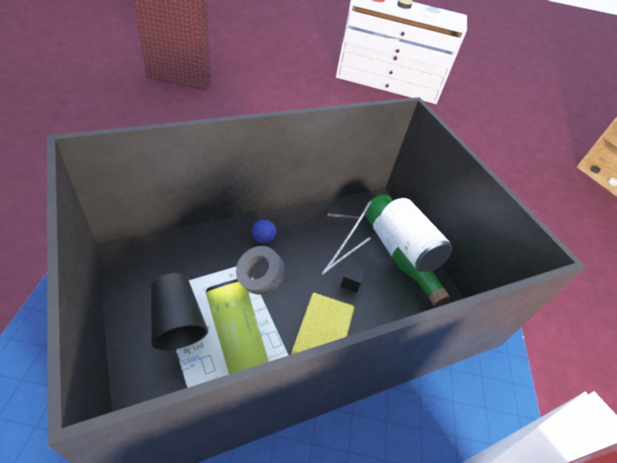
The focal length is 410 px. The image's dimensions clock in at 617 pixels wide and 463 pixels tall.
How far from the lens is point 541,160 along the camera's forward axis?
2293 mm

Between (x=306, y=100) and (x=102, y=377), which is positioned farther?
(x=306, y=100)

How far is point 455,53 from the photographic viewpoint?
2.315 metres

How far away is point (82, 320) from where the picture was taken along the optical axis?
477 millimetres

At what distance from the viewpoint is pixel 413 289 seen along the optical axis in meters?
0.728

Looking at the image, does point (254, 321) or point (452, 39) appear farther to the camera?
point (452, 39)

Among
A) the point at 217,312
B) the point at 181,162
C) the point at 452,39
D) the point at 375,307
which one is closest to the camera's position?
the point at 217,312

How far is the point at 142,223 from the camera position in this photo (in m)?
0.709

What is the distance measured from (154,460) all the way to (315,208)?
52.0 centimetres

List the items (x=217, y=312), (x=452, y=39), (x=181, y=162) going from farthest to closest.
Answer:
(x=452, y=39), (x=181, y=162), (x=217, y=312)

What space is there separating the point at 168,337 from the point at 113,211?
0.793ft

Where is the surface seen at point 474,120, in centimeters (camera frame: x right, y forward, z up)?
(100.7, 247.9, 67.1)

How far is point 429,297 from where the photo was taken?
0.687m

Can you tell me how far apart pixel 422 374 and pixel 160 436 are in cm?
38.9

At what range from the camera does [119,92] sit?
7.150 feet

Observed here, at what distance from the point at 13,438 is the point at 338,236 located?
56.3cm

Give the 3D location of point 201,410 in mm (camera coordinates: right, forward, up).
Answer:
(-100, 381, -166)

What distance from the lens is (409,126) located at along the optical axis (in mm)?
780

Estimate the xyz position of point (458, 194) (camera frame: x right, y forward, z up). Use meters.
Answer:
(0.254, 0.692, 0.063)

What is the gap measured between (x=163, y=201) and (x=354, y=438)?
1.549ft

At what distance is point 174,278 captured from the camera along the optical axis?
55.8 centimetres

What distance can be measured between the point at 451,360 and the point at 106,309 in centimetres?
53.3

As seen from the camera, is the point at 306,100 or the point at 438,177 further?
the point at 306,100
